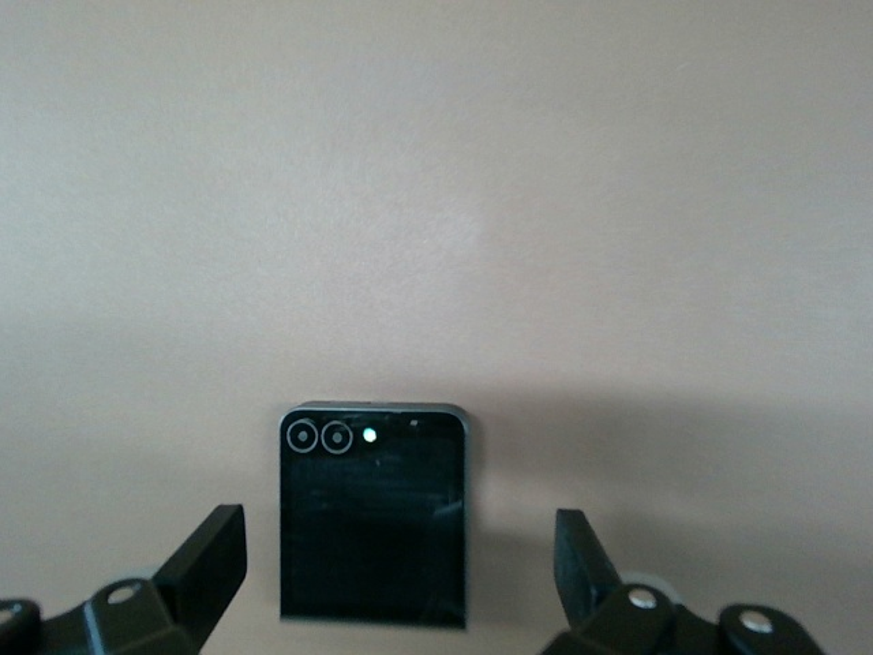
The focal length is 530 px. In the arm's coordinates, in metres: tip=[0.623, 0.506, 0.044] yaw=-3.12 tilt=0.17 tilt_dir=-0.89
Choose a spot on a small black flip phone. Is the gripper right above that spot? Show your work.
Small black flip phone: at (371, 519)
Where the gripper would land: (418, 494)
Offset right in the image ~ -0.017 m
Offset up in the image ~ -0.010 m
Image right, in the arm's axes = (cos(yaw), sin(yaw)) = (cos(-3.12), sin(-3.12)) = (-1.000, -0.022)
Image up, in the arm's axes = (-sin(yaw), cos(yaw)) = (0.022, -1.000)
Move = offset right * image right + offset up * image up = -0.017 * (-1.000, -0.022) + (-0.010) * (0.022, -1.000) = (0.017, 0.010) m
New position = tip + move = (0.623, 0.506) + (0.017, 0.010) = (0.640, 0.516) m
Distance to move = sqrt(0.017**2 + 0.010**2) = 0.01972 m
Lined up (within 0.02 m)? 0.01972 < 0.02, so yes
